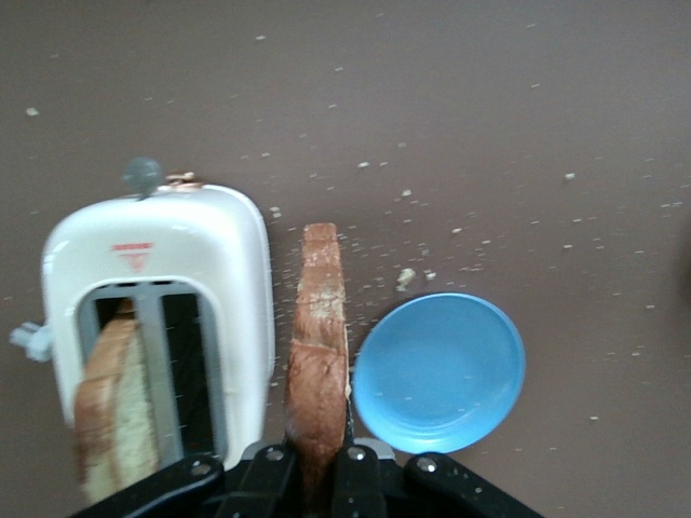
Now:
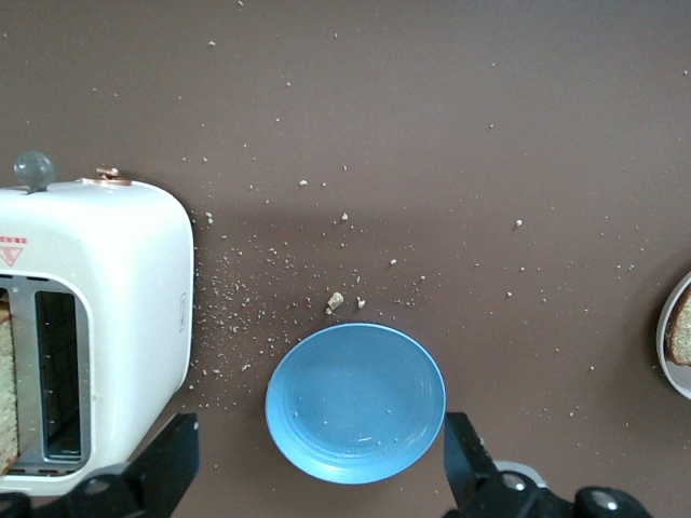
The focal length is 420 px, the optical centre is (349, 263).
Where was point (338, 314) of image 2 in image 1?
[410, 290]
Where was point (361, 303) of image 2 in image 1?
[430, 276]
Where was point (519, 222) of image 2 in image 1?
[570, 176]
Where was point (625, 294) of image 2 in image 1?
[674, 231]
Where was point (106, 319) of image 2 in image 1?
[233, 314]
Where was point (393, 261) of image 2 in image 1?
[456, 230]
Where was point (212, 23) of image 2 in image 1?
[258, 17]
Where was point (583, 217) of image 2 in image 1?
[628, 162]
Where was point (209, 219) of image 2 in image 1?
[276, 213]
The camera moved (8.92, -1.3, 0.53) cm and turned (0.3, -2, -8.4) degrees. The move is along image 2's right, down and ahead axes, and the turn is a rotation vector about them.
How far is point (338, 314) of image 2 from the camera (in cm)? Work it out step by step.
Same point in image 1: (410, 290)
Lens distortion: small
Without the rotation = (410, 290) rotated by (-0.3, 2, 8.4) degrees = (420, 302)
Shift in x = 420 - 338 = 82 px
Pixels from centre = 420 - 349 = 71 px
Depth = (focal length × move right - pixels from centre × move ahead) / shift = (420 × 8.92 - 71 × 0.53) / 82 = (3746.4 - 37.63) / 82 = 3708.77 / 82 = 45.2 cm
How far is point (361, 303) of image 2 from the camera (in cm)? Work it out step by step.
Same point in image 1: (430, 276)
Lens distortion: small
Without the rotation = (430, 276) rotated by (-0.3, 2, 8.4) degrees = (442, 291)
Shift in x = 442 - 361 = 81 px
Pixels from centre = 442 - 349 = 93 px
Depth = (focal length × move right - pixels from centre × move ahead) / shift = (420 × 8.92 - 93 × 0.53) / 81 = (3746.4 - 49.29) / 81 = 3697.11 / 81 = 45.6 cm
